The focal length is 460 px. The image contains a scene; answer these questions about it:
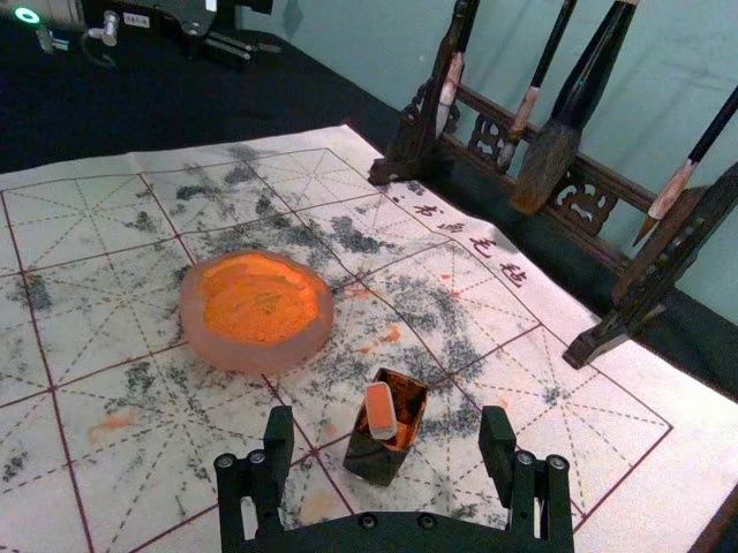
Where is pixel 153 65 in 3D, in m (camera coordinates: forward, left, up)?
(0.596, 0.281, 0.281)

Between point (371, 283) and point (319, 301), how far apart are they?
5.5 cm

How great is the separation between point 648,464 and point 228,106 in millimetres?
529

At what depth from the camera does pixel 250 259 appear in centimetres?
31.2

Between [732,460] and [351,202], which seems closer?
[732,460]

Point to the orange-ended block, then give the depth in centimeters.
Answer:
(379,409), 18.0 centimeters

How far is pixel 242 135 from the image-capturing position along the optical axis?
0.49 meters

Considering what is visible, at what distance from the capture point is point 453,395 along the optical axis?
27.2cm

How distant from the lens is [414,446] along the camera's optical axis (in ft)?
0.80

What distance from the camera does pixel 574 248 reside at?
41.4 centimetres

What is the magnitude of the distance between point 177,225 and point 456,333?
0.741 ft

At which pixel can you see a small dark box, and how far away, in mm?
(375, 457), 205 mm

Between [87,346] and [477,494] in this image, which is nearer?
[477,494]

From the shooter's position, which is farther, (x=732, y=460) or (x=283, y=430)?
(x=732, y=460)

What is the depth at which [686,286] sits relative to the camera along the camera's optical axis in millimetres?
395

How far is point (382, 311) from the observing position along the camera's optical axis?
12.26 inches

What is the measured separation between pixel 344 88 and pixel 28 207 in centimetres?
44.7

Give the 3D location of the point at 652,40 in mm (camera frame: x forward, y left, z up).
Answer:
(375, -238, 197)

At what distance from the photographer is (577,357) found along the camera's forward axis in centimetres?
30.4
